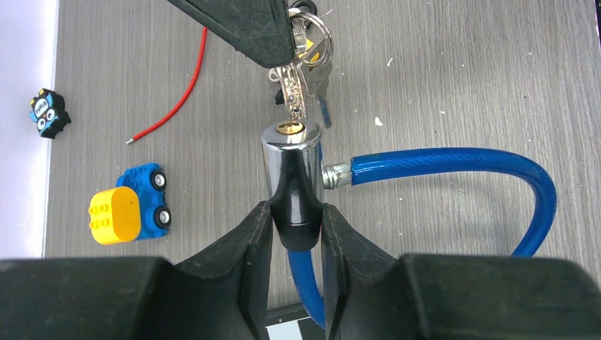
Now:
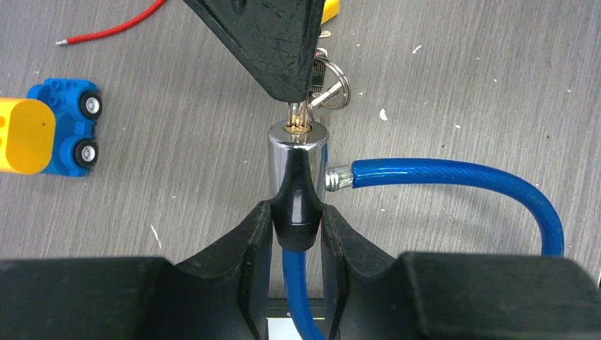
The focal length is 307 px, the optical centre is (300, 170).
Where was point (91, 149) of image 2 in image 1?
[166, 212]
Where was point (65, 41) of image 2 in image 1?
[131, 139]
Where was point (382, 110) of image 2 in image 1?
[376, 118]
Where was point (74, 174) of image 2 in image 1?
[157, 235]
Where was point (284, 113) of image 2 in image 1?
hidden
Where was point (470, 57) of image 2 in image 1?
[435, 53]
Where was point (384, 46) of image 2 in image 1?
[363, 68]
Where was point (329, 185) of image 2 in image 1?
[327, 183]
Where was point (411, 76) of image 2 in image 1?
[391, 84]
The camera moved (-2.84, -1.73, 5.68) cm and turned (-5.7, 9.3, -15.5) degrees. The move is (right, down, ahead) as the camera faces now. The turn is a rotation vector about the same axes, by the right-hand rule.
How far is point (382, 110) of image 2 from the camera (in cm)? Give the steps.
Same point in image 1: (376, 118)
Lens distortion: small
With the camera's turn undone = (376, 118) rotated by (5.7, -9.3, 15.5) degrees = (341, 104)
Shift in x = 341 - 382 = -41 px
Pixels from centre = 341 - 300 = 41 px
Depth = (focal length · move right - pixels from centre · move ahead) / shift = (307 · (-2.84) - 41 · 5.68) / (-41) = (-871.88 - 232.88) / (-41) = -1104.76 / (-41) = 26.9 cm
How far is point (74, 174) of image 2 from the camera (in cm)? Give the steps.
Same point in image 1: (157, 235)
Lens distortion: small
With the camera's turn undone = (157, 235) rotated by (5.7, -9.3, 15.5) degrees = (84, 158)
Shift in y = 158 - 174 = -16 px
Pixels from centre = 158 - 170 = -12 px
Depth = (focal length · move down - pixels from centre · move ahead) / shift = (307 · (-1.73) - (-12) · 5.68) / (-16) = (-531.11 - (-68.16)) / (-16) = -462.95 / (-16) = 28.9 cm
